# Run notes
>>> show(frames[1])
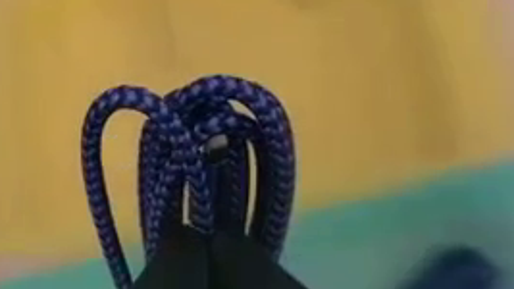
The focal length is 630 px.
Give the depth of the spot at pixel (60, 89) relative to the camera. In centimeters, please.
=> Its depth is about 35.6 cm.
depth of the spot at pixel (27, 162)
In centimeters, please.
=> The camera is 34.4 cm from the spot at pixel (27, 162).
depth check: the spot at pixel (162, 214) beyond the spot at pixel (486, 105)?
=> No
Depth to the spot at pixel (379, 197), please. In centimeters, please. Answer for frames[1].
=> Roughly 31.8 cm.
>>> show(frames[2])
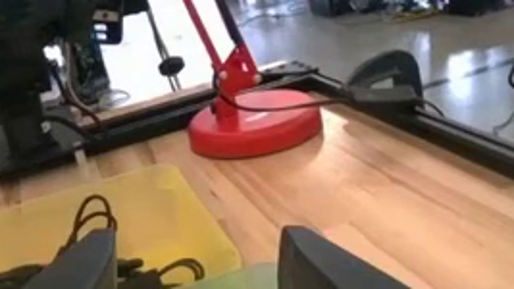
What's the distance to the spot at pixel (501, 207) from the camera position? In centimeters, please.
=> Approximately 49.1 cm.
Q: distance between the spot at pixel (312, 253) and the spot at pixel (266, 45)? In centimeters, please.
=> approx 467.5 cm
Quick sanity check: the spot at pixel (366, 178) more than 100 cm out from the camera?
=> No
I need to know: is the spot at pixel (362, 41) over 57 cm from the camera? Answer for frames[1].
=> No
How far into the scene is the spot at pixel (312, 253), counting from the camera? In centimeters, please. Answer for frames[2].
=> Roughly 9.6 cm.
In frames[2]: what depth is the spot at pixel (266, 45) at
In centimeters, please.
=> About 471.0 cm.
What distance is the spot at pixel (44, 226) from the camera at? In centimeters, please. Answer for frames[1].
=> Roughly 33.3 cm.
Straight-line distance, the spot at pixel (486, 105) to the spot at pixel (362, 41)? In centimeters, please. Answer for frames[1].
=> Looks like 6.7 cm.
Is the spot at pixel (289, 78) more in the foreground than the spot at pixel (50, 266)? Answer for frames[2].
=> No
